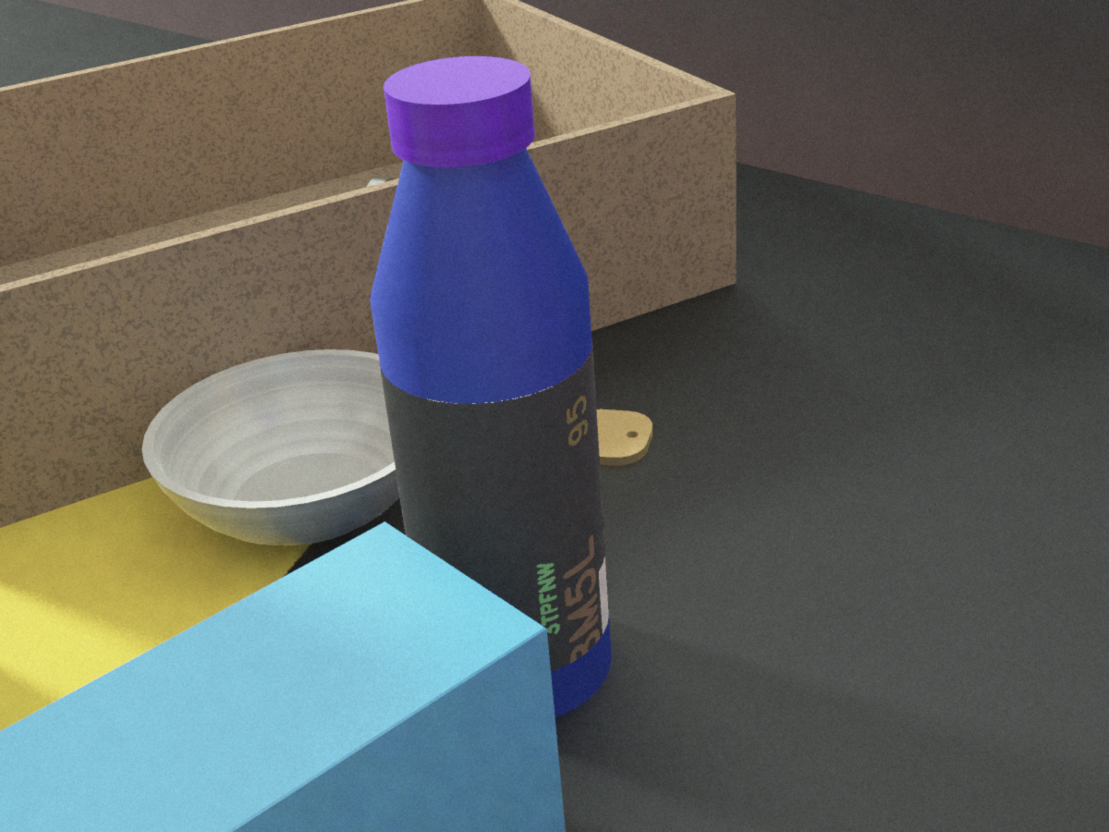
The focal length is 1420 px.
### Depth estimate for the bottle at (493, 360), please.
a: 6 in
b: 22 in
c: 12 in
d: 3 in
c

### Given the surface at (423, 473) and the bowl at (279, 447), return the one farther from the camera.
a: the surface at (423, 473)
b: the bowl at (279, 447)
b

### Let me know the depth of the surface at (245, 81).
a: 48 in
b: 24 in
b

